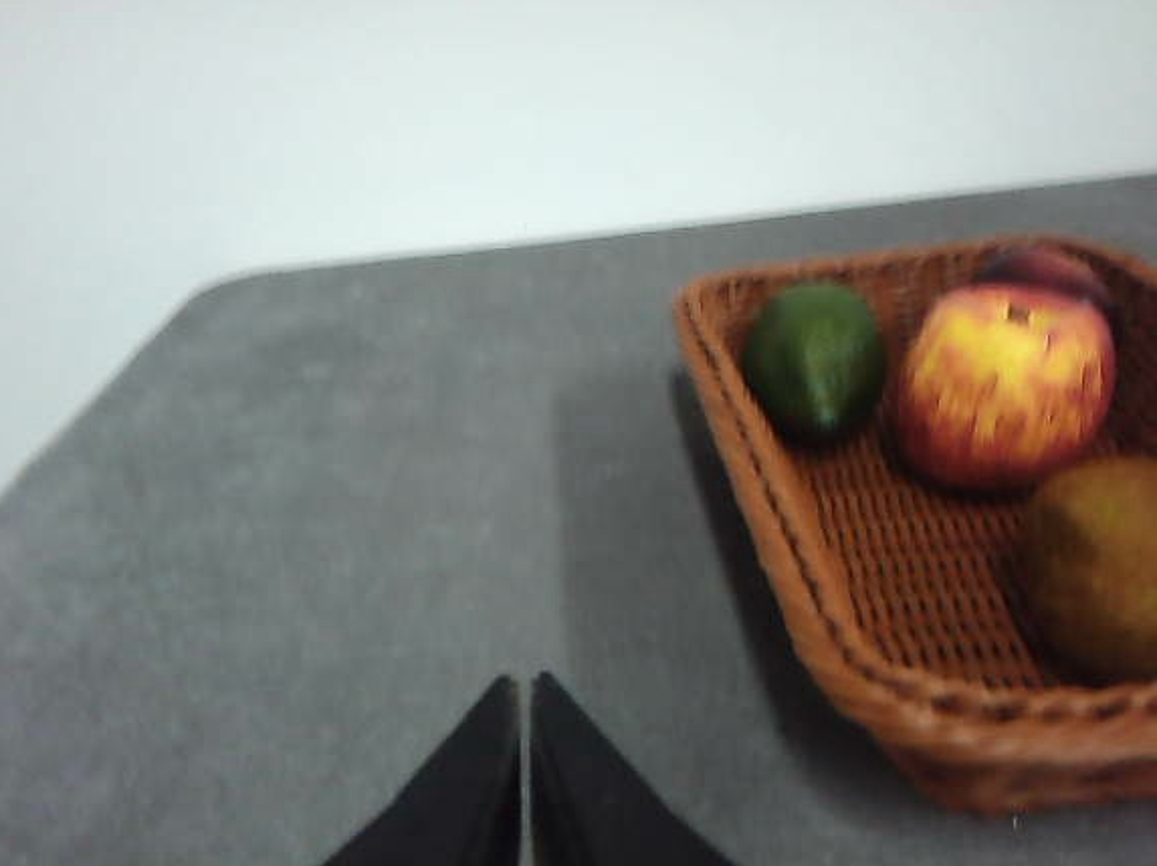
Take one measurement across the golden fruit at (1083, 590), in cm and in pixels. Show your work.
Actual size ≈ 5.9 cm
Opposite edges: (1083, 463), (1083, 669)
Apparent size = 669 - 463 = 206 px
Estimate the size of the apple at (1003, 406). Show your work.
Actual size ≈ 7.5 cm
Opposite edges: (1000, 486), (1010, 283)
Apparent size = √((1010 - 1000)² + (486 - 283)²) = 203 px
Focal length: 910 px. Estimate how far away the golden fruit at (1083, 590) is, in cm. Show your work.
Distance from the camera = focal length · actual size / apparent size = 910 · 5.9 / 206 = 26.1 cm
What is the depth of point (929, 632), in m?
0.286
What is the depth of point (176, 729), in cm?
29.9
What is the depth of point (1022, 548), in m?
0.277
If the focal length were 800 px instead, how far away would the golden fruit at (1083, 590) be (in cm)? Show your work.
Distance from the camera = focal length · actual size / apparent size = 800 · 5.9 / 206 = 22.9 cm
